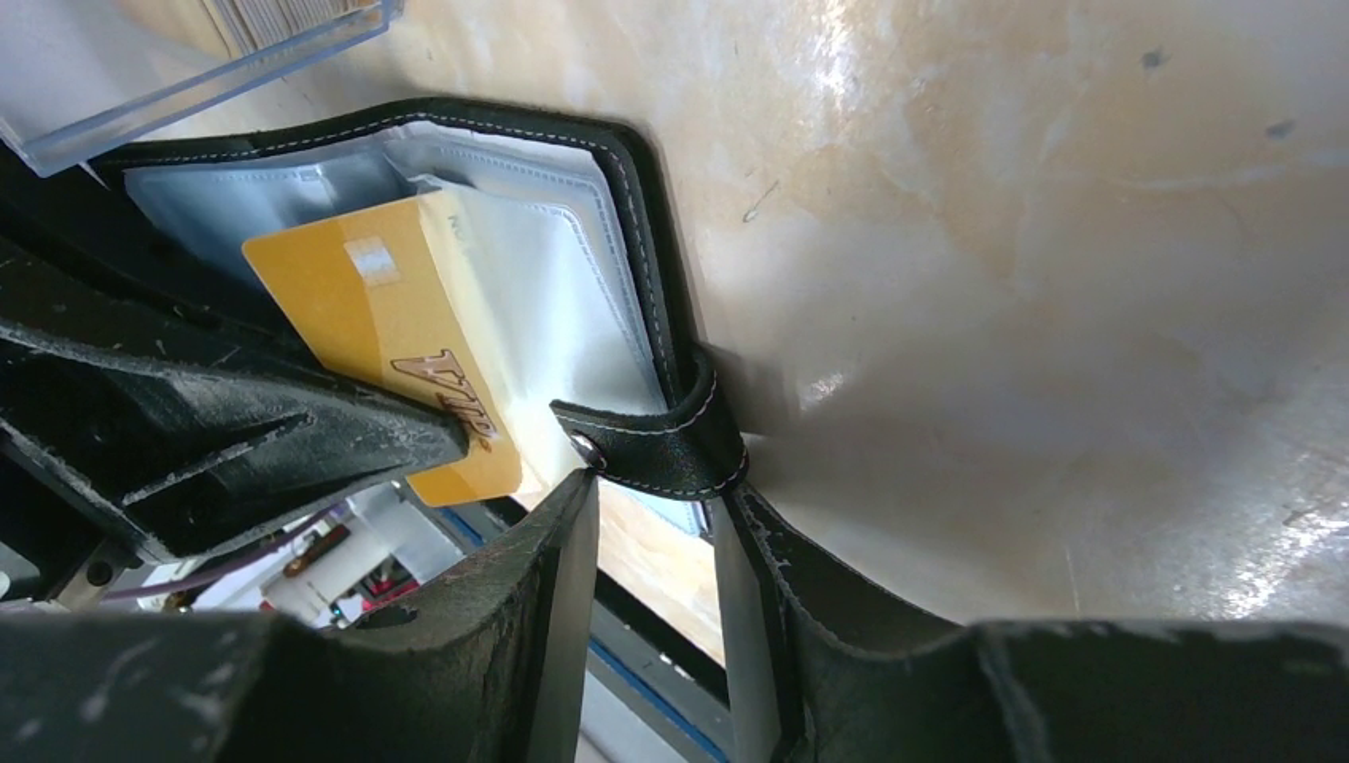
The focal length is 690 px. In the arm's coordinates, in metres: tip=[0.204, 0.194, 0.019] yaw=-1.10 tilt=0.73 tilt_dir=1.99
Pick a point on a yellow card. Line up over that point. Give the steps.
Yellow card: at (349, 271)
Spot straight below the gripper: (656, 481)
Error right in the image ≈ -0.072 m
Error up in the image ≈ 0.031 m
Image right, in the arm's axes = (cos(yaw), sin(yaw)) = (cos(-1.10), sin(-1.10)) = (0.454, -0.891)
Image up, in the arm's axes = (-sin(yaw), cos(yaw)) = (0.891, 0.454)
Move = error right × image right + error up × image up = -0.072 × (0.454, -0.891) + 0.031 × (0.891, 0.454) = (-0.005, 0.078) m
New position = tip + move = (0.204, 0.194) + (-0.005, 0.078) = (0.199, 0.272) m
Length of the move = √((-0.005)² + 0.078²) = 0.078 m
Lined up already (within 0.02 m)? 0.078 ≥ 0.02, so no
